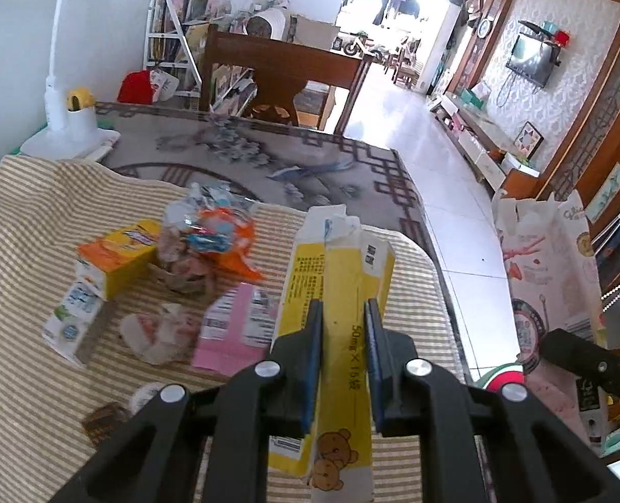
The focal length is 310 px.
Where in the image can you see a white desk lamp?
(65, 115)

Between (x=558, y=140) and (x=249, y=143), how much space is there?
2666mm

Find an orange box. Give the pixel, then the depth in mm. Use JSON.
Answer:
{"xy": [118, 257], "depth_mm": 280}

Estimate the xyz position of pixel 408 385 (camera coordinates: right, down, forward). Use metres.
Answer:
(0.025, 0.036, 0.074)

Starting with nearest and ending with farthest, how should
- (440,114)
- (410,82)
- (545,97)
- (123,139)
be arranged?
1. (123,139)
2. (545,97)
3. (440,114)
4. (410,82)

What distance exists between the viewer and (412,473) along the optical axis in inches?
9.79

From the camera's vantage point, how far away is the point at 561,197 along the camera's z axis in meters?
1.84

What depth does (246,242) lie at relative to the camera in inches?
12.49

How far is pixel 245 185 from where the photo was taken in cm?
51.8

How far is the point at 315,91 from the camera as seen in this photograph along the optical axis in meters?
1.90

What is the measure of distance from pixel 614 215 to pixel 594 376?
229.6 centimetres

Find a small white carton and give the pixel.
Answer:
(72, 318)

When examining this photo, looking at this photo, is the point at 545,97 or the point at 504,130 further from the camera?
the point at 504,130

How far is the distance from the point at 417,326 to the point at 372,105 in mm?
3458

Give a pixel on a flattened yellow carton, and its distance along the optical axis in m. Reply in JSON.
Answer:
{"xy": [334, 318], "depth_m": 0.108}

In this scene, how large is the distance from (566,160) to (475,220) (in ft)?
3.22

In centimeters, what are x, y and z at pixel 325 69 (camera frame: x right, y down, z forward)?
(2.7, -43.4, 66.0)

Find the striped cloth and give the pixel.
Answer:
[17,267]

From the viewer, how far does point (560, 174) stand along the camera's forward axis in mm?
1856

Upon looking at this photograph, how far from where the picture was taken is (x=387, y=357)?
8.3 cm

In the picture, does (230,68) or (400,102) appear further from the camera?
(400,102)

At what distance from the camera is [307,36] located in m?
2.74

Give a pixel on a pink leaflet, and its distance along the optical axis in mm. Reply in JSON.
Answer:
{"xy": [240, 325], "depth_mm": 265}
